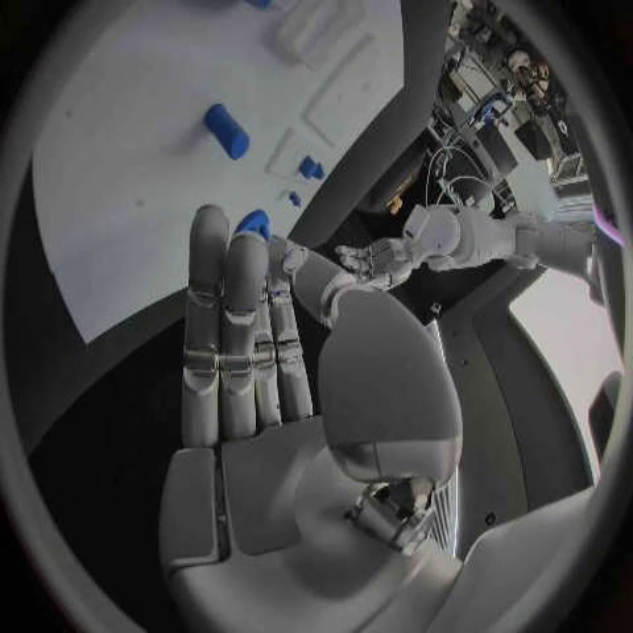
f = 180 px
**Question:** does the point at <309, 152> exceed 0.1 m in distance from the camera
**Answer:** yep

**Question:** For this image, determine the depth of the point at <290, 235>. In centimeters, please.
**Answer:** Around 43.2 cm.

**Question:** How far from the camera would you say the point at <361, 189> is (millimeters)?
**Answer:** About 551 mm from the camera.

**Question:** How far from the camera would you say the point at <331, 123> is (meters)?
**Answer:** Close to 0.184 m.

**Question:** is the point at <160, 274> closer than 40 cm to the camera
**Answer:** yep

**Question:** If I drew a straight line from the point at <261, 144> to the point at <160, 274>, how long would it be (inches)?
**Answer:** I get 6.4 in.

